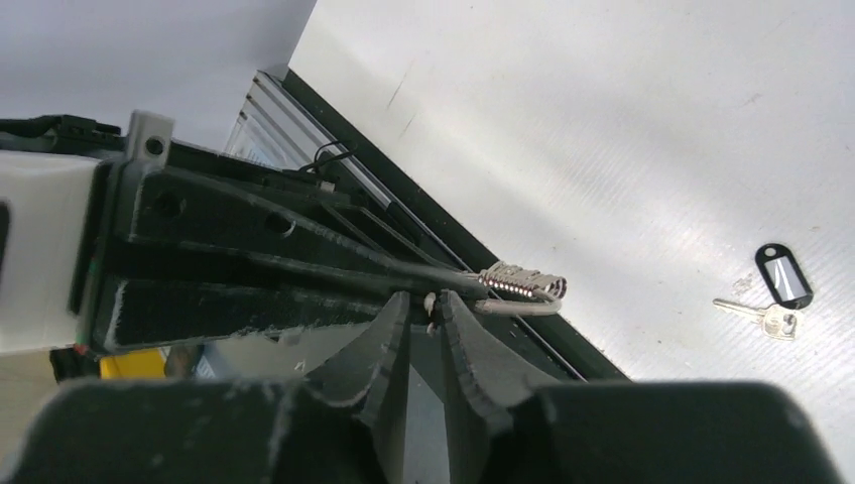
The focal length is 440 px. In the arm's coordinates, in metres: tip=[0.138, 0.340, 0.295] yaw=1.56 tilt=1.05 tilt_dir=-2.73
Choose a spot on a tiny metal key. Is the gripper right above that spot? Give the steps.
Tiny metal key: pixel (775, 318)
Where the gripper would land: (613, 273)
Error right in the image ≈ 0.111 m
Error up in the image ≈ -0.030 m
Image right, in the arm's axes = (cos(yaw), sin(yaw)) = (cos(1.56), sin(1.56)) = (0.011, 1.000)
Image up, in the arm's axes = (-sin(yaw), cos(yaw)) = (-1.000, 0.011)
Move = error right × image right + error up × image up = 0.111 × (0.011, 1.000) + (-0.030) × (-1.000, 0.011) = (0.031, 0.111) m
New position = tip + move = (0.138, 0.340) + (0.031, 0.111) = (0.169, 0.451) m
Length of the move = √(0.031² + 0.111²) = 0.115 m
Lined up (within 0.02 m)? 0.115 ≥ 0.02, so no
